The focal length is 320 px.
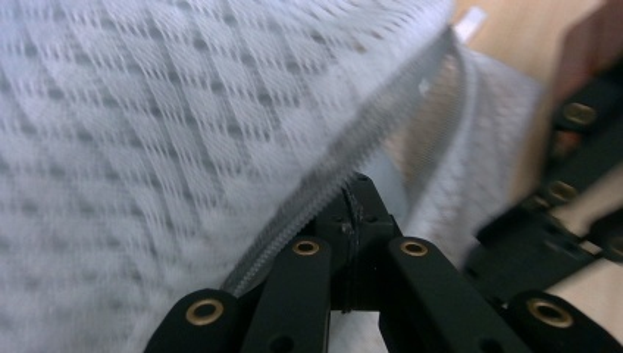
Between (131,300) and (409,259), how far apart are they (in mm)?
75

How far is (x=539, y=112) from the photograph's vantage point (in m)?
0.165

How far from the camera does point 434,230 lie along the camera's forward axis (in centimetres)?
11.7

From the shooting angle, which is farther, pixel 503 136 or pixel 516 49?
pixel 516 49

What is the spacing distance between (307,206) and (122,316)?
0.194 ft

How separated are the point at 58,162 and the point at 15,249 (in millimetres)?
25

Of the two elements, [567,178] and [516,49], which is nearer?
[567,178]

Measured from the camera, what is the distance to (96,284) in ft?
0.287

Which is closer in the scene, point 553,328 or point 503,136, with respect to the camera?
point 553,328

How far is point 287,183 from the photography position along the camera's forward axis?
3.47 inches

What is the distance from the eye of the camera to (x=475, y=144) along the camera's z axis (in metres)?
0.153

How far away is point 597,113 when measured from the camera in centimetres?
8.4

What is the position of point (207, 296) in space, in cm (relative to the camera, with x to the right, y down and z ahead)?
(-2.0, 2.4, 6.2)

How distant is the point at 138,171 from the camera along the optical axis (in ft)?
0.303

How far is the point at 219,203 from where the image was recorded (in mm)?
88

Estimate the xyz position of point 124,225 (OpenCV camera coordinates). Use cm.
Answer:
(-5.3, 1.4, 9.1)

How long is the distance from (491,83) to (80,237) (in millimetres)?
194

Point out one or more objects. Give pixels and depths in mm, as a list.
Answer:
- grey zipper (346, 156): 94 mm
